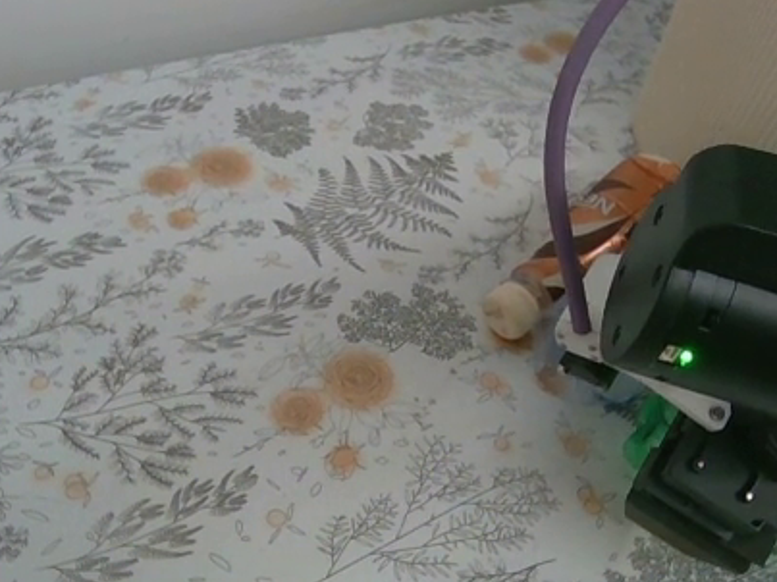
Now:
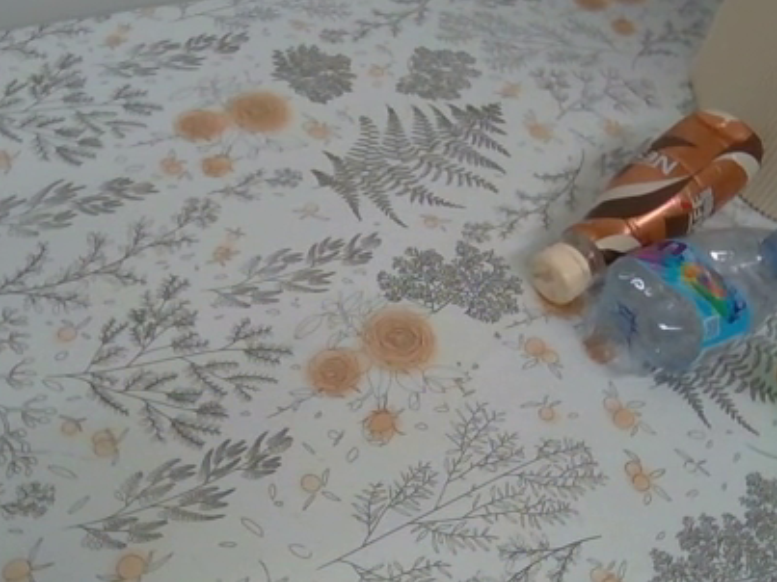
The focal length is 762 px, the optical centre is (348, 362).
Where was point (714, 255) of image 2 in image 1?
hidden
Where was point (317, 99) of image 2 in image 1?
[277, 153]
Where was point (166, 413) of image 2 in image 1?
[136, 455]
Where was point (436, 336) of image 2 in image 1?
[394, 374]
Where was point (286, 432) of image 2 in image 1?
[251, 470]
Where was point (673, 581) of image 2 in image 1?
out of view
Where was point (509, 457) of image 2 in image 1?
[467, 487]
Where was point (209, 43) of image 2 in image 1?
[173, 103]
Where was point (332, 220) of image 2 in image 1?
[293, 267]
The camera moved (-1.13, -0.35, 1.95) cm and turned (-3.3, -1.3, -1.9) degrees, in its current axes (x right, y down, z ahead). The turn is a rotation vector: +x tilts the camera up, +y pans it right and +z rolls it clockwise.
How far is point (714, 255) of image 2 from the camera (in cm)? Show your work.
In image 1: hidden, so can't triangulate
Depth ≈ 42.2 cm
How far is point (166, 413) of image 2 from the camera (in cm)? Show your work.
In image 1: (136, 455)
Lens distortion: small
Without the rotation = (136, 455) rotated by (3.3, 1.3, 1.9) degrees = (153, 404)
Parallax in x = 153 − 166 = -13 px
Pixels from centre = 153 − 348 = -195 px
Depth = (focal length × move right − pixels from centre × move ahead) / parallax = (762 × (-1.13) − (-195) × 1.95) / (-13) = (-861.06 − (-380.25)) / (-13) = -480.81 / (-13) = 37.0 cm
